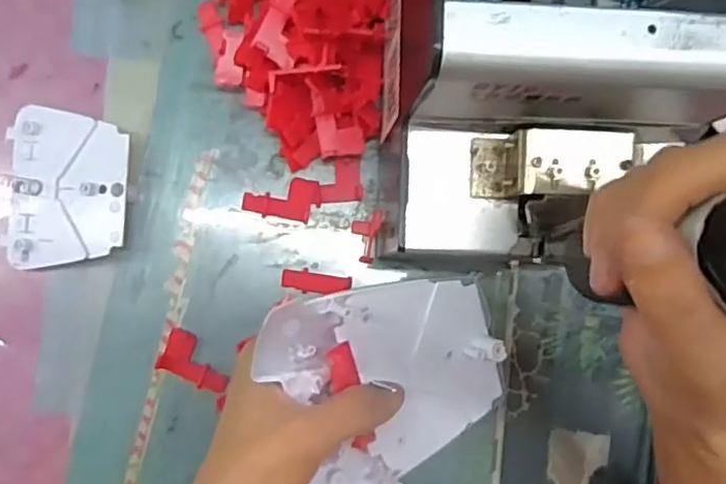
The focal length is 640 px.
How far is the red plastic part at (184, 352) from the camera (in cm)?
33.8
